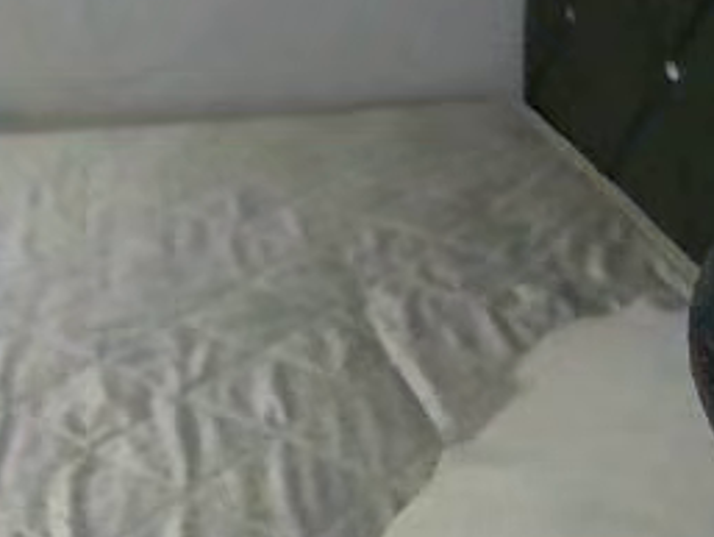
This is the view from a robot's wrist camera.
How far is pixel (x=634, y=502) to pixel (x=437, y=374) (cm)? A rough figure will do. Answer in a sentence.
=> The distance separating pixel (x=634, y=502) and pixel (x=437, y=374) is roughly 40 centimetres.
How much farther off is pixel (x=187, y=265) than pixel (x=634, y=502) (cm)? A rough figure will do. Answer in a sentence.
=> Along the depth axis, pixel (x=187, y=265) lies beyond pixel (x=634, y=502) by 55 centimetres.
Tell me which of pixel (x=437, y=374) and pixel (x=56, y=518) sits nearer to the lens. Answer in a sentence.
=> Of pixel (x=437, y=374) and pixel (x=56, y=518), the lower depth value goes to pixel (x=56, y=518).
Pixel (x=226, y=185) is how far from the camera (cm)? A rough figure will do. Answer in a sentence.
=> Relative to the camera, pixel (x=226, y=185) sits at a depth of 125 centimetres.
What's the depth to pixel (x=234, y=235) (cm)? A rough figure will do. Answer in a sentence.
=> The depth at pixel (x=234, y=235) is 114 centimetres.
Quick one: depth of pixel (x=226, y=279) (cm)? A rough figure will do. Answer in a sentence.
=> The z-distance from the camera to pixel (x=226, y=279) is 105 centimetres.
